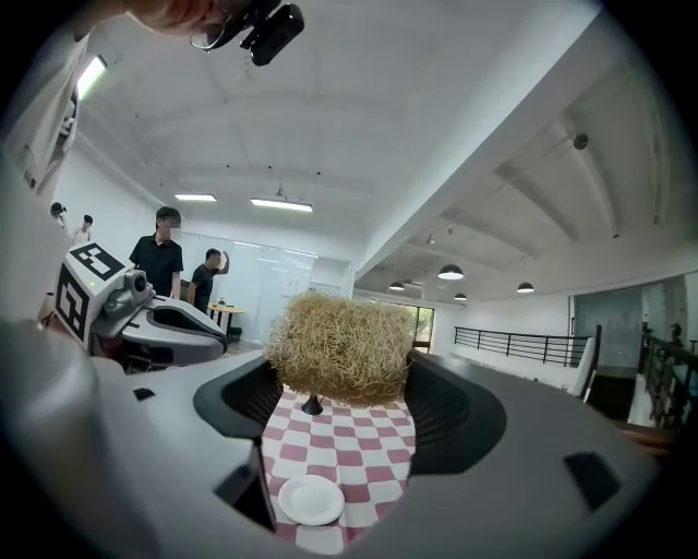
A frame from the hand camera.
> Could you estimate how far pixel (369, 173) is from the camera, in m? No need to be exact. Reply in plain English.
In this image, the depth of pixel (369, 173) is roughly 2.81 metres.
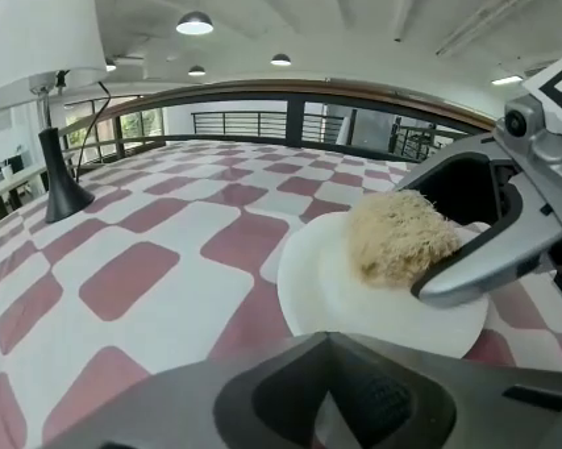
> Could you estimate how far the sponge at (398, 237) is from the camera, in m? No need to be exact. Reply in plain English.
In this image, the depth of the sponge at (398, 237) is roughly 0.11 metres.
